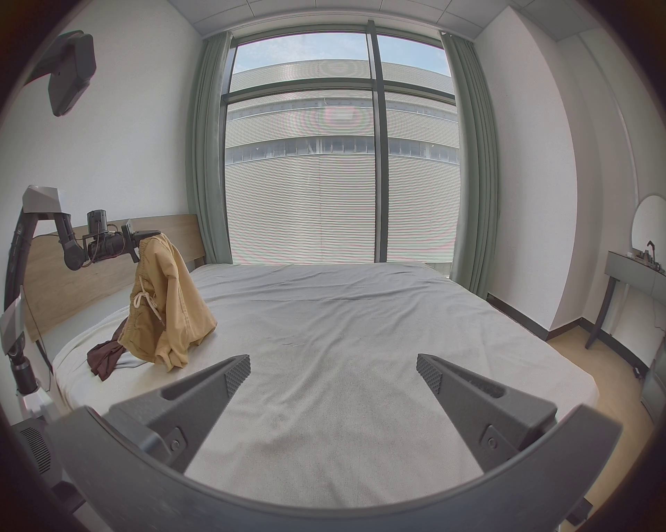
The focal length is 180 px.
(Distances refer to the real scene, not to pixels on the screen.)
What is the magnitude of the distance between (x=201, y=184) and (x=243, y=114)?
2.587ft

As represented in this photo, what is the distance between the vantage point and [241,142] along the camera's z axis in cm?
135.5

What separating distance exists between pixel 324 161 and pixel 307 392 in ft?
5.203

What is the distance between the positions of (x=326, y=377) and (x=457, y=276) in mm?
1492

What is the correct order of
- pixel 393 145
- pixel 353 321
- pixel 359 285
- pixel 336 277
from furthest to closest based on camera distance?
pixel 393 145 > pixel 336 277 > pixel 359 285 > pixel 353 321

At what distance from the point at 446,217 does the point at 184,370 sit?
1.909m

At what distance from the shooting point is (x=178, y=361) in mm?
387

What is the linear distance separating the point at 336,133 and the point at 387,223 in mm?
909

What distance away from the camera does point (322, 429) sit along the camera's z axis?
0.904 ft

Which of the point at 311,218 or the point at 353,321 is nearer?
the point at 353,321

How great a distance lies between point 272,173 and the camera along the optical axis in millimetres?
1434

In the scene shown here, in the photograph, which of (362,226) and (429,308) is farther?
(362,226)

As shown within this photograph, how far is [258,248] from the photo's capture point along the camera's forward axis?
5.205ft

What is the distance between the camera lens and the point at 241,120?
129.8 cm

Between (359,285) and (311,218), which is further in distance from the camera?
(311,218)

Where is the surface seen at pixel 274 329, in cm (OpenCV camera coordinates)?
(-20.9, 22.9, 60.7)

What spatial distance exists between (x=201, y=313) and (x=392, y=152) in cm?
165.1

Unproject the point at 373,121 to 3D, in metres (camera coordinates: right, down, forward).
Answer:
(0.361, -1.289, 1.326)

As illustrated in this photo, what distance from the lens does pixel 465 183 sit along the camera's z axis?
3.974 ft

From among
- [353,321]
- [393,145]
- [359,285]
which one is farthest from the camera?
[393,145]

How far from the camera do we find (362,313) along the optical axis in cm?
70.4

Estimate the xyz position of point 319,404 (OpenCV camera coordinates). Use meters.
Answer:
(-0.029, 0.302, 0.334)

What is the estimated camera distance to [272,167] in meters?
1.419
